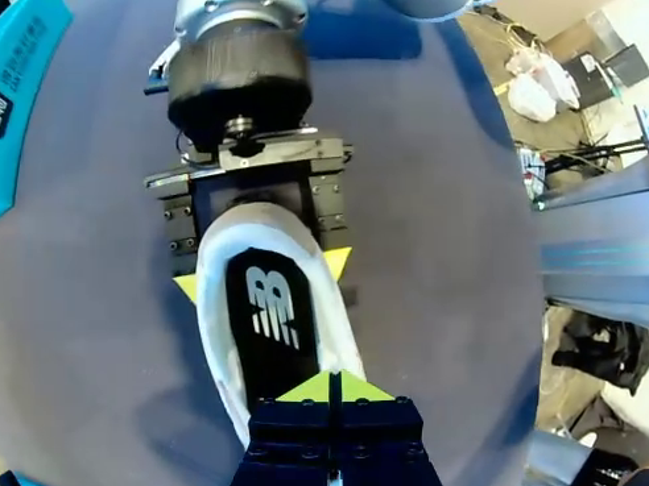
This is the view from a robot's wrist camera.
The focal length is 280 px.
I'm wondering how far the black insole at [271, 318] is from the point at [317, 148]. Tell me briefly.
Around 11.4 centimeters.
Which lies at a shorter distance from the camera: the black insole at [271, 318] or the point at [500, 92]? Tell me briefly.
Closer: the black insole at [271, 318]
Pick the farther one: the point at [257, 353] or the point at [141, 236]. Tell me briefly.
the point at [141, 236]
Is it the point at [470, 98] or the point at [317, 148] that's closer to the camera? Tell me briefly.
The point at [317, 148] is in front.
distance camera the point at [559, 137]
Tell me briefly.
That's 142.6 centimeters.
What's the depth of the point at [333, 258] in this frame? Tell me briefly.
It's about 17.8 centimeters away.
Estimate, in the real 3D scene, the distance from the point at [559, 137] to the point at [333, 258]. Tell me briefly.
About 230.6 centimeters.
